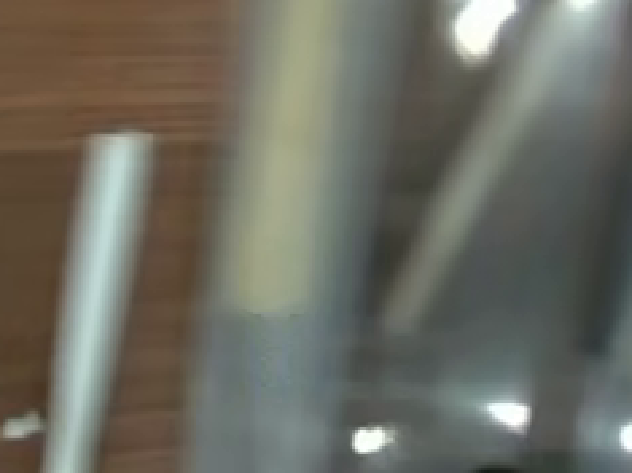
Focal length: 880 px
Query: Which of the two, point 512,124 or point 6,127, is further from the camera?
[a] point 6,127 [b] point 512,124
Result: b
Query: How far is point 391,181 away from point 512,229?
[a] 1.8 in [b] 0.6 in [c] 3.0 in [d] 1.0 in
Result: a
Query: Next, the distance between point 197,130 and point 488,111.
[a] 3.4 in [b] 0.7 in [c] 1.6 in
Result: a
Query: Between point 512,124 and point 197,431, what's the distance?
[a] 7.2 in [b] 5.1 in
Result: b
Query: For this image, determine the depth of point 512,229.
[a] 17.3 in [b] 6.8 in [c] 10.8 in [d] 4.3 in
Result: c
Query: 6 in: is point 197,130 farther than that from the camera?
[a] No [b] Yes
Result: b
Query: What's the depth of point 197,431 in this frame?
[a] 10.2 in [b] 5.3 in
Result: a
Query: the depth at point 488,111?
[a] 6.6 in [b] 4.2 in [c] 10.3 in [d] 2.7 in
Result: c
